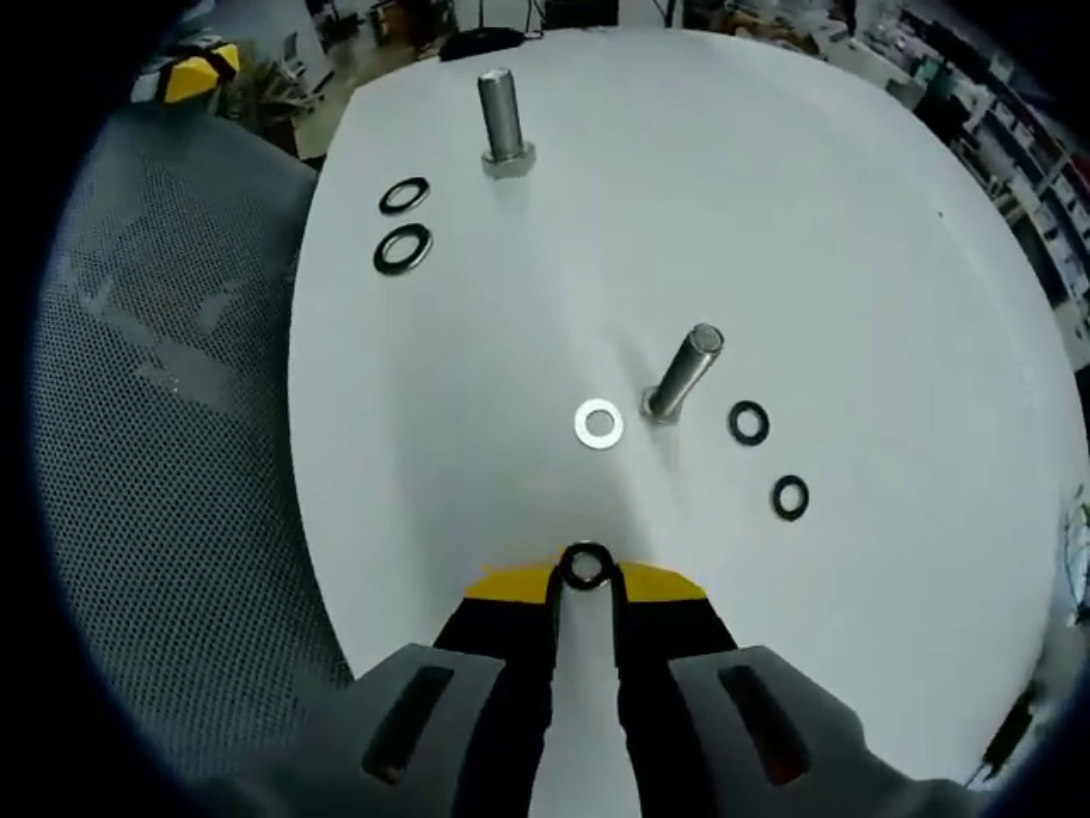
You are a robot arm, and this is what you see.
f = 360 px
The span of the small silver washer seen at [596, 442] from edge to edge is 1.9 cm.
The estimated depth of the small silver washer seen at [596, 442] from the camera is 13.9 cm.
